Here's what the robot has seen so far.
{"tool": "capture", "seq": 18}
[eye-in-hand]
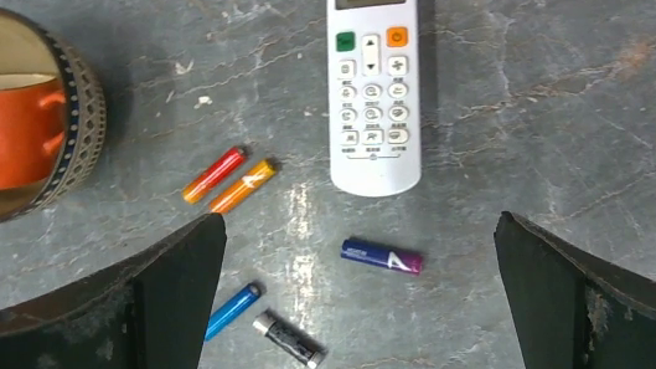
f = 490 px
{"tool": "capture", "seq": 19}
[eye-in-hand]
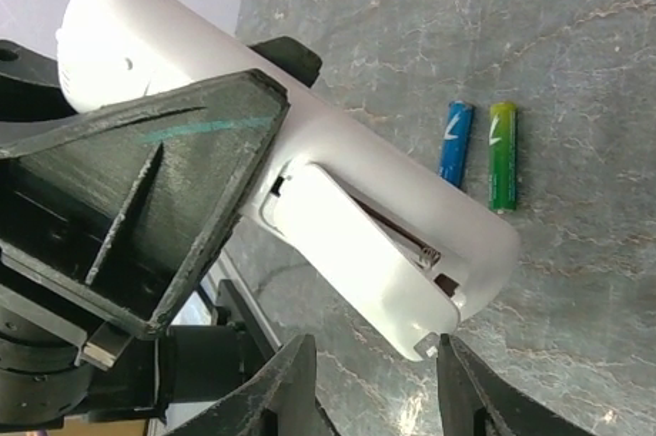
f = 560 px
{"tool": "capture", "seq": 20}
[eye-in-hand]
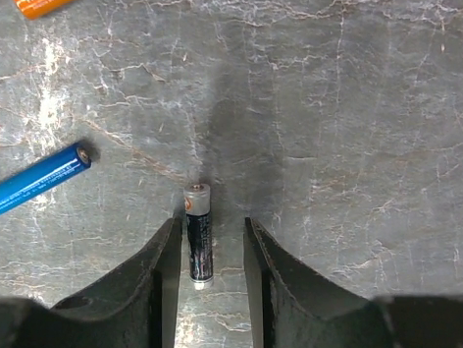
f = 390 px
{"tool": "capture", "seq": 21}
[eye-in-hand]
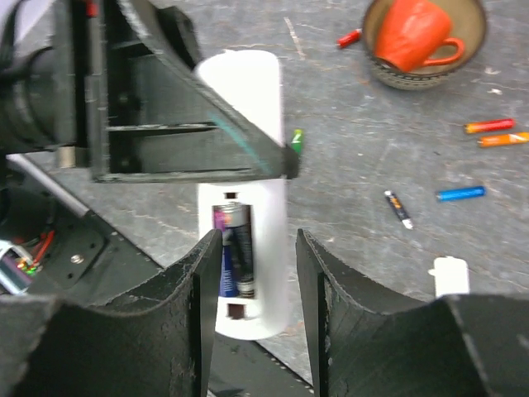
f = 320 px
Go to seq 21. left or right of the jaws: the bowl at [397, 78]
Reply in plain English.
To bring the tool in line with the bowl at [397, 78], nudge it right.
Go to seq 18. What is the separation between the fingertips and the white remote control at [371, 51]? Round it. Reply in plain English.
The Euclidean distance from the gripper fingertips to the white remote control at [371, 51] is 12 centimeters.
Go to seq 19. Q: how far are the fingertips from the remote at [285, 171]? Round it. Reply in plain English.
The distance from the fingertips to the remote at [285, 171] is 5 centimeters.
